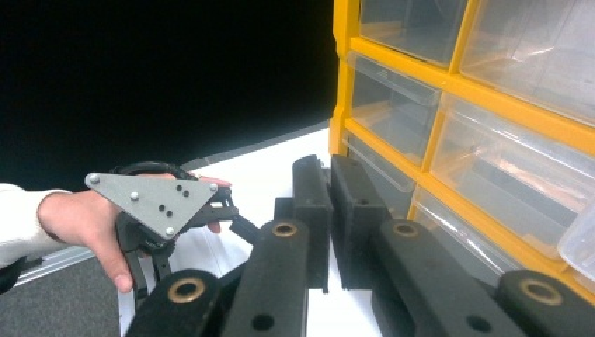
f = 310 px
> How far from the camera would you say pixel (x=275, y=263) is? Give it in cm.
6.2 cm
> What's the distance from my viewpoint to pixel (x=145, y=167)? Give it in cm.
26.0 cm
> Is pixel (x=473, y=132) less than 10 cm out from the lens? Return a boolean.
False
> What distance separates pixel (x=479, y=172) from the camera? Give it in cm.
23.5 cm
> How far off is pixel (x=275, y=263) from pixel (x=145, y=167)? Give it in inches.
9.2 in
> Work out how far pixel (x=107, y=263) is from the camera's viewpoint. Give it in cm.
24.9 cm
